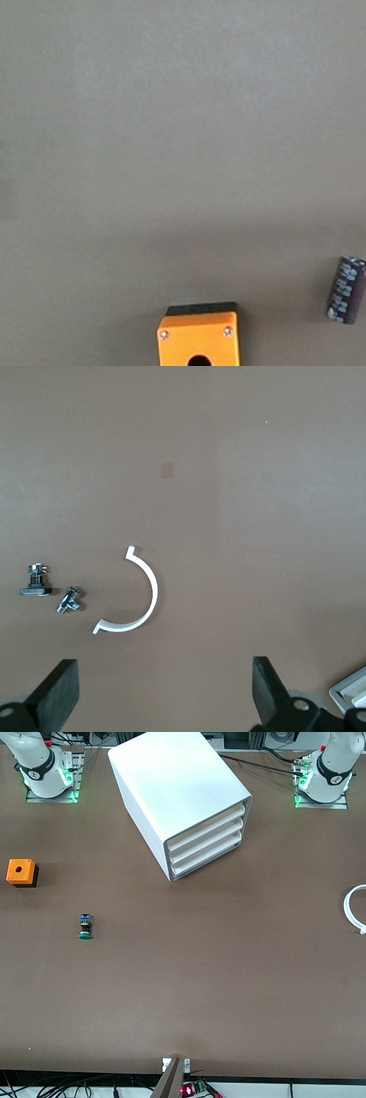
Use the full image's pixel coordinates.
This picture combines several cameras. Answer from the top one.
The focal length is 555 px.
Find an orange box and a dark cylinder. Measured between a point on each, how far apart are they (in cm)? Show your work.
Orange box: at (201, 364), depth ~ 52.1 cm
Dark cylinder: at (349, 289), depth ~ 53.9 cm
Offset across the image ~ 15.8 cm
Depth offset = 53.9 - 52.1 = 1.8 cm
Total distance = sqrt(offset across the image**2 + depth offset**2) = sqrt(15.8**2 + 1.8**2) = 15.9 cm
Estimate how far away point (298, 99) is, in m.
0.542
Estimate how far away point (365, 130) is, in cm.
54.8
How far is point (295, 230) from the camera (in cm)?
55.9
